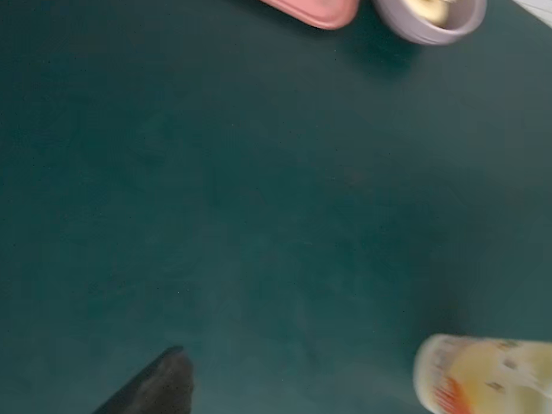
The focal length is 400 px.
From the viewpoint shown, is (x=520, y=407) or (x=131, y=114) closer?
(x=520, y=407)

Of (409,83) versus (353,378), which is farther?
(409,83)

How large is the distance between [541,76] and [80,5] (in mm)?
488

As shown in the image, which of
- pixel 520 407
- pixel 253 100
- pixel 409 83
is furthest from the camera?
pixel 409 83

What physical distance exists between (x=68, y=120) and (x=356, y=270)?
0.228 meters

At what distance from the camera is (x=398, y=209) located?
13.99 inches

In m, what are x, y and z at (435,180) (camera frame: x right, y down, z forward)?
(0.157, -0.023, 0.370)

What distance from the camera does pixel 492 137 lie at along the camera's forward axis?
0.397 meters

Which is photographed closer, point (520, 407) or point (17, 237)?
point (520, 407)

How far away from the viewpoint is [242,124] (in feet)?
1.089

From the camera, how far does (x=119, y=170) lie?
309mm

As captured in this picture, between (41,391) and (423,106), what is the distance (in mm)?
347

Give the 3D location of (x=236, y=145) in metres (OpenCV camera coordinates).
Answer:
(-0.028, -0.046, 0.329)

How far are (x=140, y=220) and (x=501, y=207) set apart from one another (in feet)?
1.105

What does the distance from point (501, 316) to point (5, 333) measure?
38.0cm

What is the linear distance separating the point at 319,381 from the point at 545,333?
253 mm

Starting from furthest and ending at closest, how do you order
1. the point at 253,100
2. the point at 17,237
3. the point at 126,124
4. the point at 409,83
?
the point at 409,83 > the point at 253,100 > the point at 126,124 > the point at 17,237

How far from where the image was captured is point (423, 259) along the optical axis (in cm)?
35.5

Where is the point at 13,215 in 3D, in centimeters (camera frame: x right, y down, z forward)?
(-14.9, 0.2, 29.3)

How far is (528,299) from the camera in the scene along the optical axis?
1.240 ft

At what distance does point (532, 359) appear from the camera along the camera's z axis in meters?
0.228

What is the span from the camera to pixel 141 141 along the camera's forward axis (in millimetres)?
314

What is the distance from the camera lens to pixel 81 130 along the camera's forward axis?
1.008 feet
